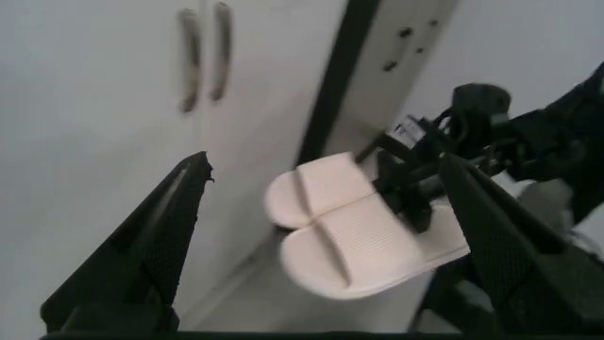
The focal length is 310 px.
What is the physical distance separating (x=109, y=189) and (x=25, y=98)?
88 millimetres

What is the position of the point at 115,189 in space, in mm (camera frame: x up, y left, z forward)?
(-12, 144, 237)

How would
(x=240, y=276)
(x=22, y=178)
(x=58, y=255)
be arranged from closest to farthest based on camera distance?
(x=22, y=178), (x=58, y=255), (x=240, y=276)

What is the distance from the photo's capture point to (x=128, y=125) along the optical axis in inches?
8.85

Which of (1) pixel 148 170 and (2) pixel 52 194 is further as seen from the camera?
(1) pixel 148 170

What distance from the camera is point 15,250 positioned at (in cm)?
18.9

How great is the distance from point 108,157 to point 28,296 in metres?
0.109

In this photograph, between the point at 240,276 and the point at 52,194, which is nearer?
the point at 52,194

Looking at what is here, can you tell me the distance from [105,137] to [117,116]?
0.055 feet

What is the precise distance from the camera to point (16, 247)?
0.189 m

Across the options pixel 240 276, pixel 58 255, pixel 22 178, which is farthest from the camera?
pixel 240 276

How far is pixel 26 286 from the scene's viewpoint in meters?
0.205

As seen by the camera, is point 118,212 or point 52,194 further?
point 118,212

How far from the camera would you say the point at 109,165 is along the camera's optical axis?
0.224 m

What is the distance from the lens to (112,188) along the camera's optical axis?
235 mm

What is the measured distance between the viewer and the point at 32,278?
20.6 cm

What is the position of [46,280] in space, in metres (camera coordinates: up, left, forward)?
(-0.077, 0.182, 0.217)

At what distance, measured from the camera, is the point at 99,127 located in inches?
8.07

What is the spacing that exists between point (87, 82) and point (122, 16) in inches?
1.85

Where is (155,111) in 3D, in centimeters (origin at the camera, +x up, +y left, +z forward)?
(4.9, 11.6, 24.3)

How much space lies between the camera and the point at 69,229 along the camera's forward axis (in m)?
0.216

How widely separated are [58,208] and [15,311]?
0.252 ft

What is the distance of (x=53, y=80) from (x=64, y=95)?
0.011m
